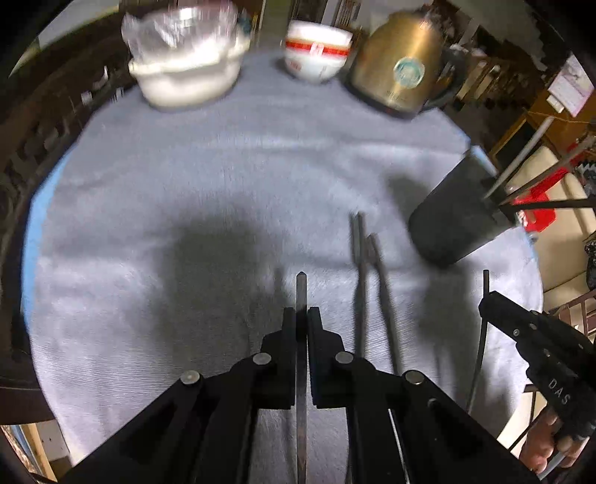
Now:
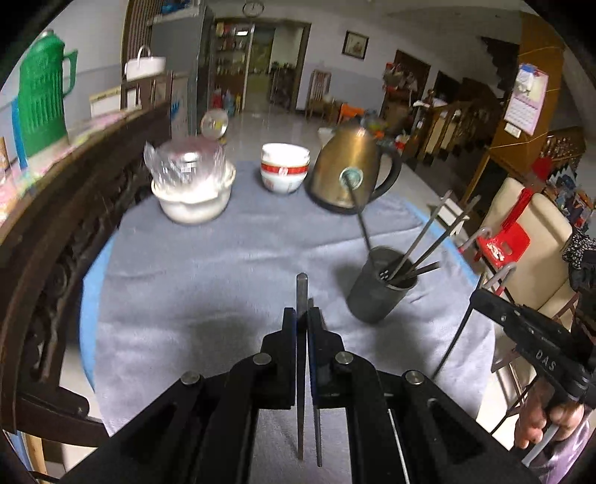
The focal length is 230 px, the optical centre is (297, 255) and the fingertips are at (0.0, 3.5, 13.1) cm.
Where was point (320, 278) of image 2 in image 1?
[370, 186]
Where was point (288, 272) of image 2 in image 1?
[321, 171]
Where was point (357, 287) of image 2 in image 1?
[428, 208]
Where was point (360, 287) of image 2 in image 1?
[441, 206]
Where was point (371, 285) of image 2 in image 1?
[468, 204]
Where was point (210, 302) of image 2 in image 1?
[199, 211]
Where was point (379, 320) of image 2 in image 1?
[449, 264]
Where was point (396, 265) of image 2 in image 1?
[488, 188]
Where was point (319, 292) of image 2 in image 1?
[368, 207]
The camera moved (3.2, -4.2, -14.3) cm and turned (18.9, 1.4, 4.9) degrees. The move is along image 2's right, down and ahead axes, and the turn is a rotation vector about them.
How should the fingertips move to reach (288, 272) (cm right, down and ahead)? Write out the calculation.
Match in image 1: (321, 171)
Lens distortion: too large to triangulate
Depth by eye ≈ 39.5 cm
Right of the camera = (x - centre x) * depth / focal length = (288 - 297) * 39.5 / 230 = -1.5 cm
Down from the camera = (y - centre y) * depth / focal length = (272 - 255) * 39.5 / 230 = 2.9 cm
From the fingertips = (right, down, depth) - fingertips = (-1.5, 2.9, 39.5) - (0.0, 3.5, 13.1) = (-1.5, -0.6, 26.4) cm
Between the fingers? no
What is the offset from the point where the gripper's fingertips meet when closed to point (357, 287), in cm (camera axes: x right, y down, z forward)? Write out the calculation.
Match in image 1: (428, 208)
Lens distortion: too large to triangulate
Depth by eye ≈ 33.3 cm
Right of the camera ≈ 9.0 cm
Down from the camera ≈ 4.7 cm
From the fingertips = (right, down, depth) - fingertips = (9.0, 4.7, 33.3) - (0.0, 3.5, 13.1) = (9.0, 1.2, 20.2) cm
Between the fingers? no
